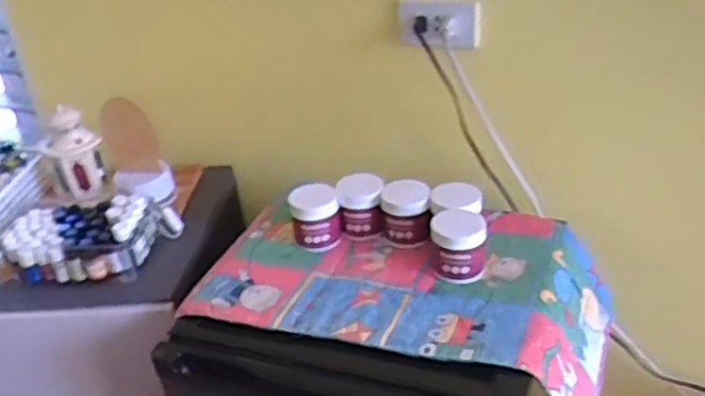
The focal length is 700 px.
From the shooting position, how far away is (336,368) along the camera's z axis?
33.28 inches

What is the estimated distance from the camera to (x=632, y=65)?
1.10 metres

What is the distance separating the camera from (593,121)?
1.18 metres

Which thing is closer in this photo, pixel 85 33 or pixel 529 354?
pixel 529 354

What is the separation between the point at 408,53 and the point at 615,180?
563 millimetres

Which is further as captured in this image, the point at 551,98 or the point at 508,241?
the point at 551,98

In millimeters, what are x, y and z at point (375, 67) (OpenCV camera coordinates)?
(36, -206, 1105)

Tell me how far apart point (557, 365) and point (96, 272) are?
664 mm

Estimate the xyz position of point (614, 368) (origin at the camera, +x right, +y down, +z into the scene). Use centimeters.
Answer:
(49.0, 31.9, 131.0)

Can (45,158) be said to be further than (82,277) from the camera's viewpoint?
Yes

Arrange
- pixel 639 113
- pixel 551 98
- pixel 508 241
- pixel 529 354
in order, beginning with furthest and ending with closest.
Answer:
pixel 639 113 → pixel 551 98 → pixel 508 241 → pixel 529 354

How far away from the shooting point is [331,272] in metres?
1.00

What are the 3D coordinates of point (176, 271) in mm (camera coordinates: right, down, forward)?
(-294, 122, 1169)

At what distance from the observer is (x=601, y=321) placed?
1.00 meters

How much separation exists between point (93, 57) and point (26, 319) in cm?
40.7

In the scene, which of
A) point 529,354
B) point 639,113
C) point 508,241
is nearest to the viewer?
point 529,354

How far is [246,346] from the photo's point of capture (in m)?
0.88

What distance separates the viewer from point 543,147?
122.3 cm

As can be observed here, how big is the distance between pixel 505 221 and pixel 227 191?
49.9 centimetres

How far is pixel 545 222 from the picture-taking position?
1.06 m

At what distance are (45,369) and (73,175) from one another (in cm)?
32.6

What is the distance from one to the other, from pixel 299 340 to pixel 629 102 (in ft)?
2.30

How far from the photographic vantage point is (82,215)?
1.10m
